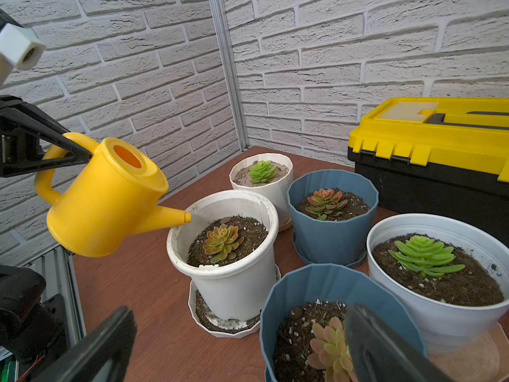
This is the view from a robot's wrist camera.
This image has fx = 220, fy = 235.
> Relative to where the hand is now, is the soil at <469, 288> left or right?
right
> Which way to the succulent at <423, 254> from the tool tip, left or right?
right
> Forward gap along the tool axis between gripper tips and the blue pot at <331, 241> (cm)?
20.4
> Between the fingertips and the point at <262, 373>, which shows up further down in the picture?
The point at <262, 373>
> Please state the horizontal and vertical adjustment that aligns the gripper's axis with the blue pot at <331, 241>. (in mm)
right 134, down 121
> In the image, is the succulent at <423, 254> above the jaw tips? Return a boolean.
True
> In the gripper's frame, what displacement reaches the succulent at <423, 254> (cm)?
right 20.7, down 8.3, forward 13.5
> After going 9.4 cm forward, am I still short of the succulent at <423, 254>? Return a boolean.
True
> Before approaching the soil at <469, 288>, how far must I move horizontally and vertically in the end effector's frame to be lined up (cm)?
right 24.2, down 10.2
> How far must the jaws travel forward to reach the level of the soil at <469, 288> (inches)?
4.2
